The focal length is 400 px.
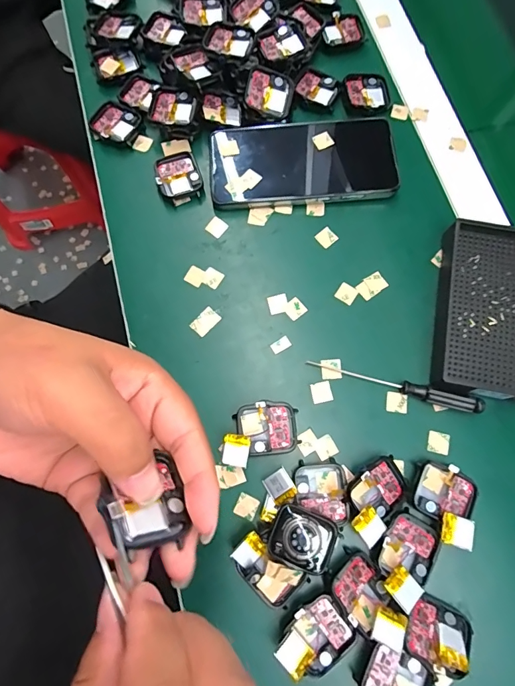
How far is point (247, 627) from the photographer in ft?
0.896

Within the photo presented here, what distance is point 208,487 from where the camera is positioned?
0.182 meters

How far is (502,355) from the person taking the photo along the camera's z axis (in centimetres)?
30.3

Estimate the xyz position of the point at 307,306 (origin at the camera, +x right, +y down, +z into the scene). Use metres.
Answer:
(0.042, -0.030, 0.330)

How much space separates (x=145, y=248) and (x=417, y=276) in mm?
233

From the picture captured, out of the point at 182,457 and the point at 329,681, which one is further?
the point at 329,681

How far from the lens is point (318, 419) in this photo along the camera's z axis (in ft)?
1.002

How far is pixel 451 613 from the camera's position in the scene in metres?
0.266

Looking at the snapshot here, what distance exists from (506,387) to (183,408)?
24.3cm

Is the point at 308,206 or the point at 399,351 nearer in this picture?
the point at 399,351

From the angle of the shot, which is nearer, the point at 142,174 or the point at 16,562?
the point at 16,562

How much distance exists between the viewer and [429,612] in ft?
0.872

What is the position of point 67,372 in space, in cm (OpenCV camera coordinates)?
(-7.9, 1.2, 16.6)

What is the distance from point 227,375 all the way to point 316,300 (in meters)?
0.096

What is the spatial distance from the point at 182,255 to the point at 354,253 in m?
0.148

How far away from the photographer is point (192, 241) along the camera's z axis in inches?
13.63

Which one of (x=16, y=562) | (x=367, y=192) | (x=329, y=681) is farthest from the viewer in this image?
(x=367, y=192)

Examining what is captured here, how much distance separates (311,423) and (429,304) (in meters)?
0.140

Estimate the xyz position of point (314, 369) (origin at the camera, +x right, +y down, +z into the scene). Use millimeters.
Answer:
(46, 21, 316)

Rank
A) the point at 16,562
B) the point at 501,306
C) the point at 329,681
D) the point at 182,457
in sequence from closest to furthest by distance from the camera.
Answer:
the point at 182,457 → the point at 16,562 → the point at 329,681 → the point at 501,306

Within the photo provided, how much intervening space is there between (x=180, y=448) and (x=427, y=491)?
19.6 centimetres

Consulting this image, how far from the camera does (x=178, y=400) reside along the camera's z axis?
200 millimetres

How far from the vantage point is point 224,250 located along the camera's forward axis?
34.3cm
